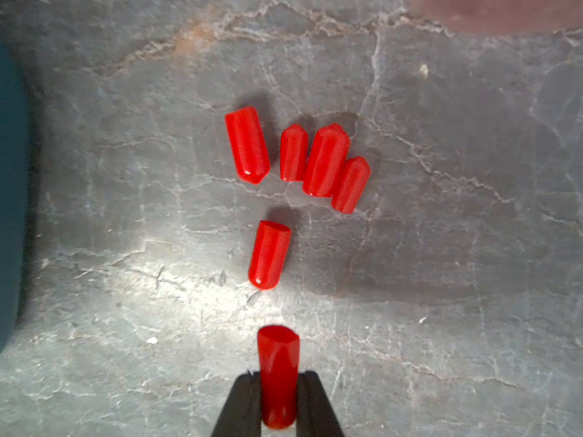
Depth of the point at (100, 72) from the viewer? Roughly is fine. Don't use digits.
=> twelve centimetres
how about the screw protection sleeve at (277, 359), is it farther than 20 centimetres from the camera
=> no
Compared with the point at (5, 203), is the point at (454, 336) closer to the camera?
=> no
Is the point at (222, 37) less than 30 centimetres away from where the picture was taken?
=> yes
